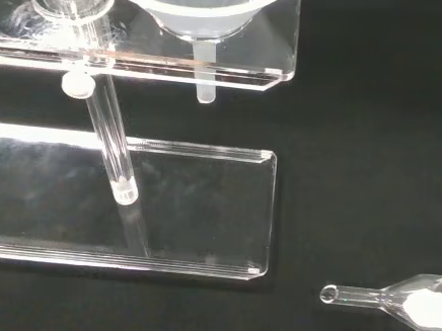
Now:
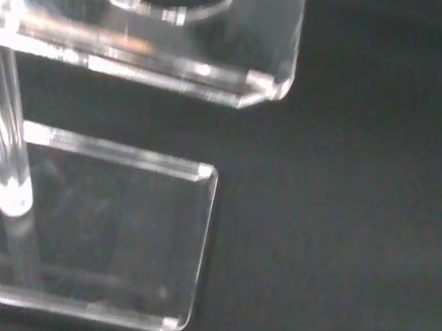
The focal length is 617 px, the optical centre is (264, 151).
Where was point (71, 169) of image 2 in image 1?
[163, 166]
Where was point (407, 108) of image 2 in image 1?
[437, 82]
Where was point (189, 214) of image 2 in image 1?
[258, 190]
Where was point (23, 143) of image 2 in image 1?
[126, 150]
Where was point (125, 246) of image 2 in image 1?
[211, 220]
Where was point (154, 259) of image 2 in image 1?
[234, 227]
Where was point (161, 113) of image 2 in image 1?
[227, 114]
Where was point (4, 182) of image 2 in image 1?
[116, 179]
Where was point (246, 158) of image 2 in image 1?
[300, 141]
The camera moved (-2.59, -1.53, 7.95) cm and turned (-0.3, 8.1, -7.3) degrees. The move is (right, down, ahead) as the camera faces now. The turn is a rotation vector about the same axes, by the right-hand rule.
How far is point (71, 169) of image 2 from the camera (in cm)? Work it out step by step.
Same point in image 1: (163, 166)
Lens distortion: small
Corrected for the turn = (163, 166) rotated by (0.3, -8.1, 7.3) degrees = (70, 144)
Shift in y = 144 - 169 = -25 px
Pixels from centre = 144 - 151 = -7 px
Depth = (focal length * move down - pixels from centre * move ahead) / shift = (617 * (-1.53) - (-7) * 7.95) / (-25) = (-944.01 - (-55.65)) / (-25) = -888.36 / (-25) = 35.5 cm
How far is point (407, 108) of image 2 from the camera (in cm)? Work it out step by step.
Same point in image 1: (437, 82)
Lens distortion: small
Corrected for the turn = (437, 82) rotated by (0.3, -8.1, 7.3) degrees = (353, 97)
Shift in x = 353 - 407 = -54 px
Pixels from centre = 353 - 264 = 89 px
Depth = (focal length * move right - pixels from centre * move ahead) / shift = (617 * (-2.59) - 89 * 7.95) / (-54) = (-1598.03 - 707.55) / (-54) = -2305.58 / (-54) = 42.7 cm
